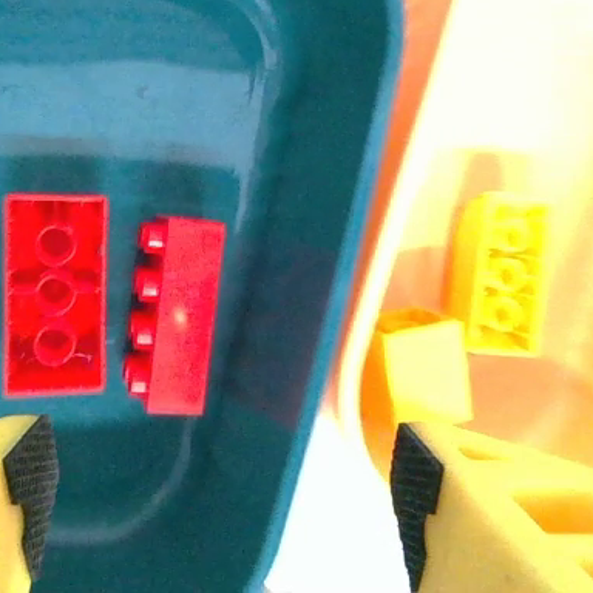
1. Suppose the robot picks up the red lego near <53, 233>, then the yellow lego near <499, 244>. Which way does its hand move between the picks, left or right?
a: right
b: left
a
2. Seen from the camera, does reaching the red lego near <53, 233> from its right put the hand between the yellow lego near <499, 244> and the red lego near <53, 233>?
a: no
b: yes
b
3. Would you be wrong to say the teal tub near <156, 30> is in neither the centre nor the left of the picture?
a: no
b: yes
b
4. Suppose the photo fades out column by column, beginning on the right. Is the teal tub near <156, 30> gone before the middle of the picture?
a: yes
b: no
b
